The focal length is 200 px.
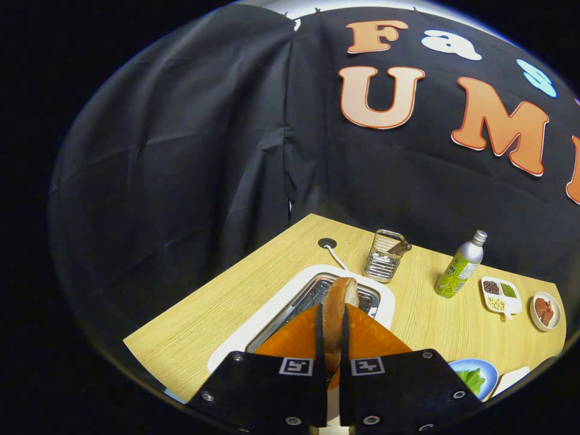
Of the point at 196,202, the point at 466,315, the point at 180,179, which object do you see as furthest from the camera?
the point at 196,202

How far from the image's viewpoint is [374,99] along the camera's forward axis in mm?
522

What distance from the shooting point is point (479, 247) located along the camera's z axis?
9.65 inches

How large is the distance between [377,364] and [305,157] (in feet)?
2.741

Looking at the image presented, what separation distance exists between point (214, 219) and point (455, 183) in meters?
0.825

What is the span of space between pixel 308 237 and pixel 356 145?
1.386 ft

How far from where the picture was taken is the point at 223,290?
0.371 meters

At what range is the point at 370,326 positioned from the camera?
0.094 metres

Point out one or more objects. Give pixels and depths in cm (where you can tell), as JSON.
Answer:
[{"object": "condiment dish", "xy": [500, 296]}, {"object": "leafy greens", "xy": [472, 379]}, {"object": "toaster", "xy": [280, 305], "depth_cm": 17.0}, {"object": "wire holder", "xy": [384, 263]}, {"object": "wooden table", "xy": [225, 314], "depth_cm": 31.5}, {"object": "small saucer", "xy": [545, 311]}]

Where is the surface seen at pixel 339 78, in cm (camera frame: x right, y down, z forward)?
(14.7, -62.6, 57.2)

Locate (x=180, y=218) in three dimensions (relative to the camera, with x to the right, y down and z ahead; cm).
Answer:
(-35.9, -0.1, 57.6)

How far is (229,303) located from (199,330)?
93 mm

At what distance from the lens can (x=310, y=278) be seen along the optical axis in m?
0.208

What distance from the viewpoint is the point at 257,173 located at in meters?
0.742

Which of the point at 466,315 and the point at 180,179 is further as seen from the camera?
the point at 180,179

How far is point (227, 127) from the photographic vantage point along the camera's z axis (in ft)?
1.909

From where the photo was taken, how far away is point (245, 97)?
57.1 cm

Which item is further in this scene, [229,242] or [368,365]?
[229,242]
